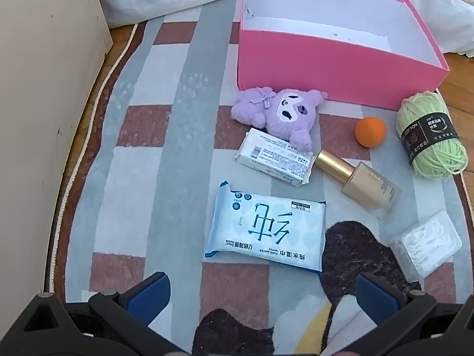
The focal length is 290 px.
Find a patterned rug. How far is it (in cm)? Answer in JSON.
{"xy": [164, 154], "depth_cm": 34.1}
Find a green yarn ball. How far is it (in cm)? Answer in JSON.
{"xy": [431, 134], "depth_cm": 31.4}
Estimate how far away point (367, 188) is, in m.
0.316
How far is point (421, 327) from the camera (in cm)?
7.7
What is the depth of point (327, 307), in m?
0.300
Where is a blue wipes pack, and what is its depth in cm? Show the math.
Position in the image: (266, 230)
Opposite edges: (212, 219), (324, 234)
Size in pixels = √((324 − 212)² + (234 − 219)²) = 113 px
Actual size ≈ 12.1 cm
Distance from the camera = focal length × actual size / size in pixels = 290 × 12.1 / 113 = 31.1 cm
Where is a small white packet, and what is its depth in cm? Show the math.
Position in the image: (276, 157)
Opposite edges: (241, 143), (310, 172)
Size in pixels = √((310 − 241)² + (172 − 143)²) = 75 px
Actual size ≈ 8.6 cm
Distance from the camera = focal length × actual size / size in pixels = 290 × 8.6 / 75 = 33.3 cm
